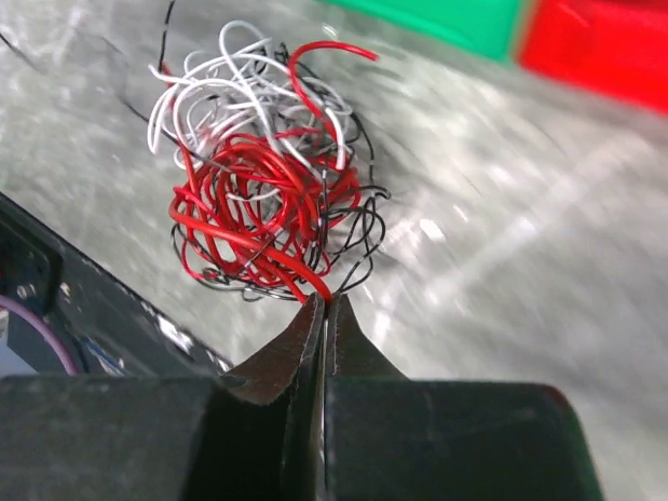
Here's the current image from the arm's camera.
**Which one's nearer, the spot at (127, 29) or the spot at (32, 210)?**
That's the spot at (127, 29).

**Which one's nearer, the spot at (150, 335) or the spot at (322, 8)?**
That's the spot at (322, 8).

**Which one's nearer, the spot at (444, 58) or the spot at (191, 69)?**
That's the spot at (444, 58).

